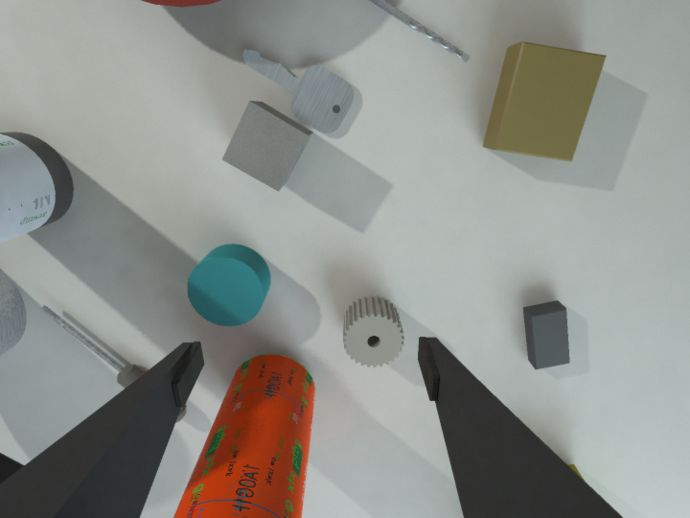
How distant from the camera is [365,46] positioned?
19.9cm

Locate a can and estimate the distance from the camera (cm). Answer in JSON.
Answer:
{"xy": [256, 445], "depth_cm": 18.5}

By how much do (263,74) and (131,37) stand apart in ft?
0.21

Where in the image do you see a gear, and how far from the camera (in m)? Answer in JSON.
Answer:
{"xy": [369, 323], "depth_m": 0.223}

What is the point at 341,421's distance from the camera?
275mm

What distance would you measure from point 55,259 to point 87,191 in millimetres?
47

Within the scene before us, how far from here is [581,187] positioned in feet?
0.73

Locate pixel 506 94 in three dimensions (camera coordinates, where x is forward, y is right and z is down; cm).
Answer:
(19.1, 7.4, -7.6)

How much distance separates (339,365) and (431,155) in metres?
0.14

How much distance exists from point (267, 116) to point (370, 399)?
183mm

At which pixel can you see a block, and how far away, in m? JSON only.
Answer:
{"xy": [542, 101], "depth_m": 0.189}

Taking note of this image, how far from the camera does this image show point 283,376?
9.24 inches

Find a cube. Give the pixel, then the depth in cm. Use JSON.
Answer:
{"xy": [266, 145], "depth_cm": 18.7}

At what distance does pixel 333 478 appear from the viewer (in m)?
0.29

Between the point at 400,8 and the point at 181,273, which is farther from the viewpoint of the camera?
the point at 181,273

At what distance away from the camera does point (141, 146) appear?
21.5cm

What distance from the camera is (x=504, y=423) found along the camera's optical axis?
0.09m

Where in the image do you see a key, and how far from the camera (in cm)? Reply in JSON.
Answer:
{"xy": [309, 91], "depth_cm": 20.3}

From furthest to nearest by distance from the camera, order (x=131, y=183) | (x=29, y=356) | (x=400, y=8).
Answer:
(x=29, y=356) → (x=131, y=183) → (x=400, y=8)

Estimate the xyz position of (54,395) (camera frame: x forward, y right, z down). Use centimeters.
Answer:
(26.9, -18.9, 8.9)

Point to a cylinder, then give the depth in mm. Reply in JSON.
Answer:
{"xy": [229, 285], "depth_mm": 218}

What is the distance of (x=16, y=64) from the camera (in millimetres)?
202

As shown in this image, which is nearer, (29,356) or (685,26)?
(685,26)
